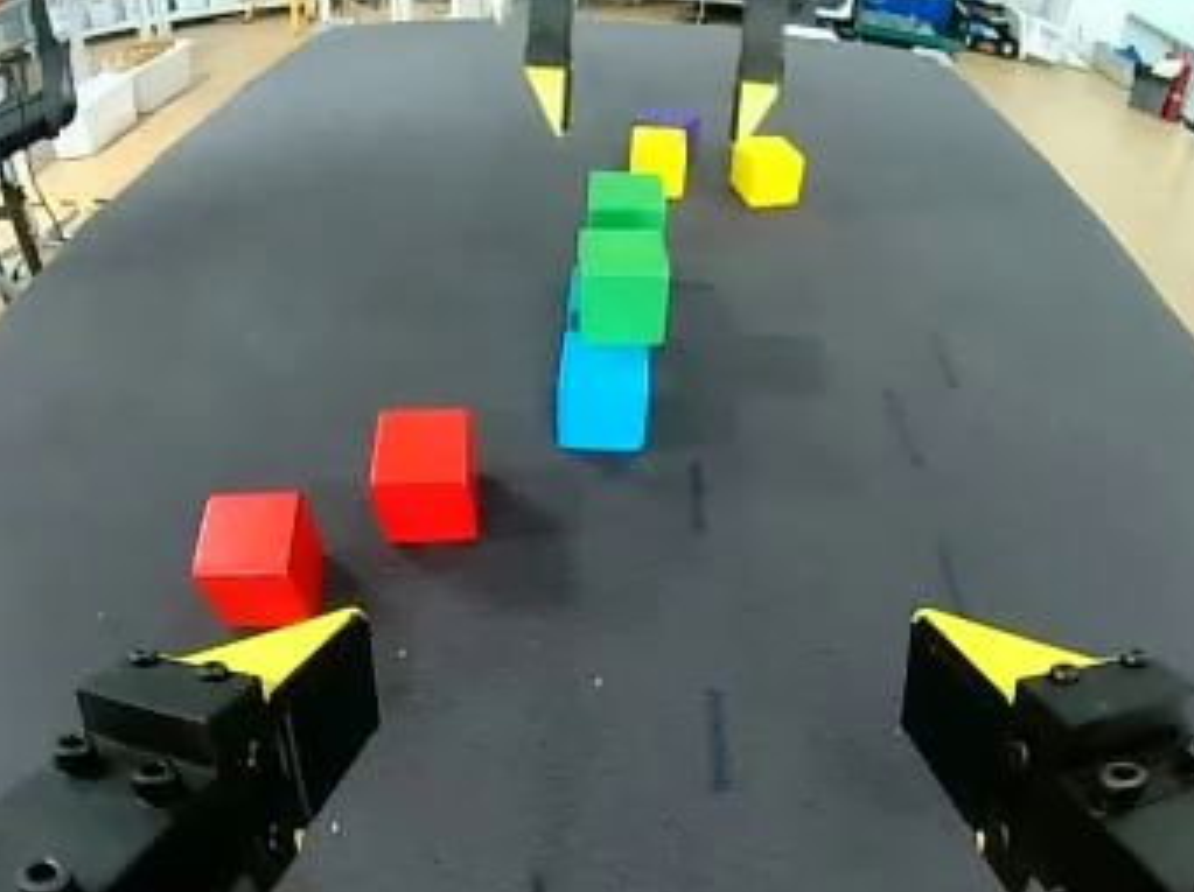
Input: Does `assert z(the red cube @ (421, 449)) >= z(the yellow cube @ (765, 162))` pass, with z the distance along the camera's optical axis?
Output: No
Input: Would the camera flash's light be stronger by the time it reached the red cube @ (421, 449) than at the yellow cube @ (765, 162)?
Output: Yes
